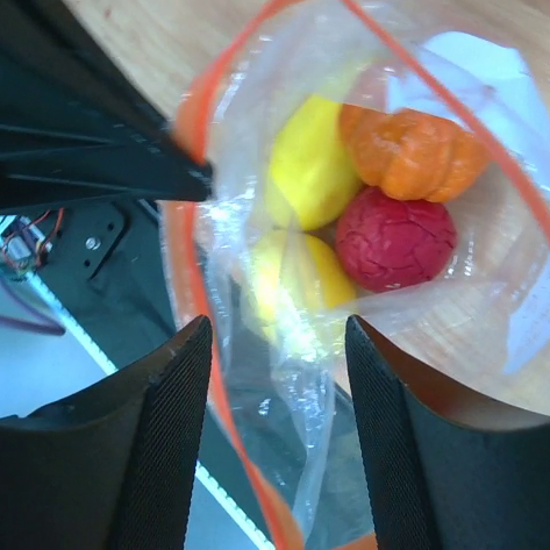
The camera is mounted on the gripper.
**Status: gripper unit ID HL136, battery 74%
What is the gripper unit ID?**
The gripper unit ID is HL136.

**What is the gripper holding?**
The gripper's fingers are open around part of the clear bag, and nothing is clearly gripped between them.

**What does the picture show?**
A clear plastic bag with orange edging holds several colourful toy-like fruits or vegetables, with dark gripper fingers and other robot parts around it.

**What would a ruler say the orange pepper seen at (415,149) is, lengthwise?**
7.6 centimeters

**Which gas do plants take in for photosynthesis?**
Plants take in carbon dioxide for photosynthesis.

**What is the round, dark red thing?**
It looks like a toy fruit with a wrinkled or cracked surface.

